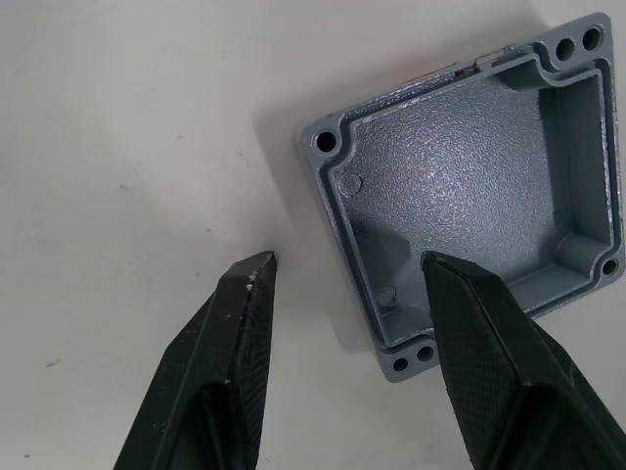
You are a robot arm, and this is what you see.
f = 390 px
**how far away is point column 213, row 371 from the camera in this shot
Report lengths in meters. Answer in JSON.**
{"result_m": 0.059}

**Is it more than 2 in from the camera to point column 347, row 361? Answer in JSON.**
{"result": true}

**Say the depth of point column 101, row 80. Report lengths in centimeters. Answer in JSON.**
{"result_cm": 8.3}

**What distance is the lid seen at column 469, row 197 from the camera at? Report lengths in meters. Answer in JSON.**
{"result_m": 0.102}

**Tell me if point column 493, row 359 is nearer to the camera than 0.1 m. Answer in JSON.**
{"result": true}

